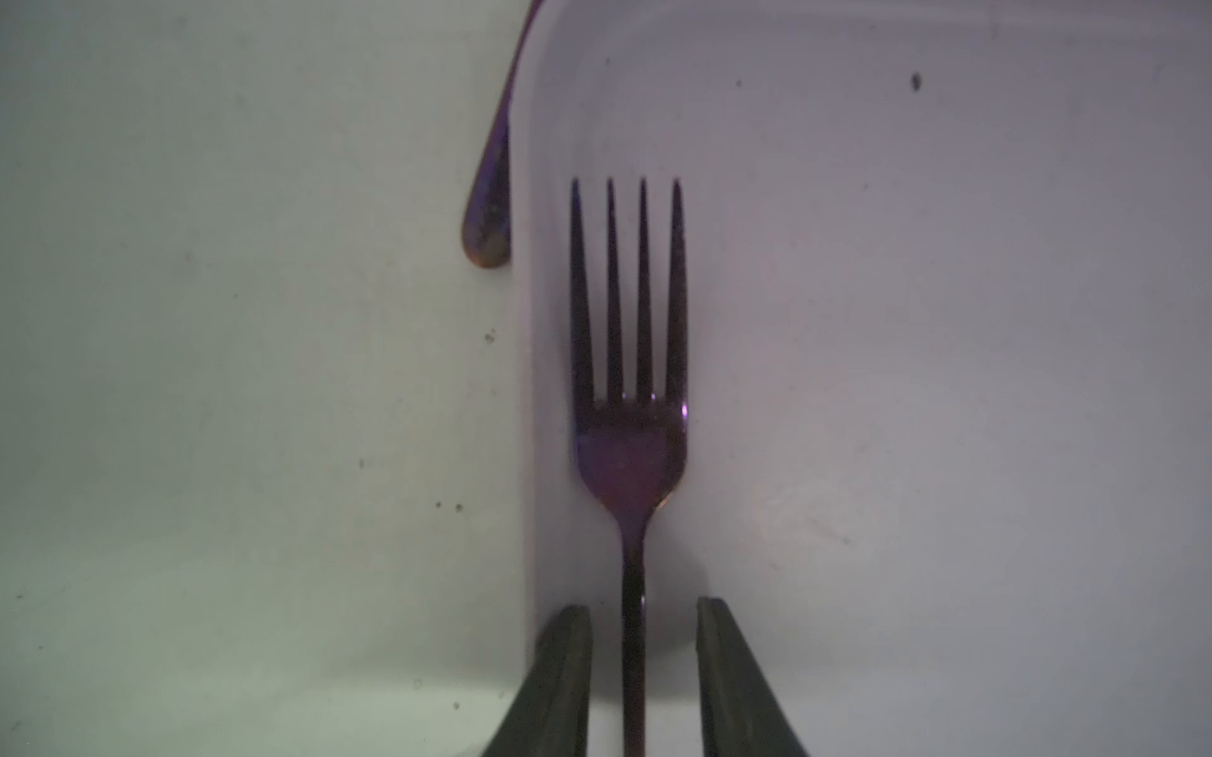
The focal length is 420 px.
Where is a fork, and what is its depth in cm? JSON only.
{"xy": [629, 429], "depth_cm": 8.6}
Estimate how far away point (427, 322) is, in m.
0.086
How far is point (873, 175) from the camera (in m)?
0.083
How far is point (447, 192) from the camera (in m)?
0.082
